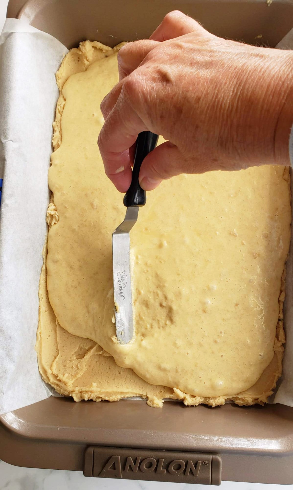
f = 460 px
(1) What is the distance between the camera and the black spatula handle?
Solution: about 34.8 cm
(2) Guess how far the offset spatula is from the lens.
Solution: about 39.9 cm
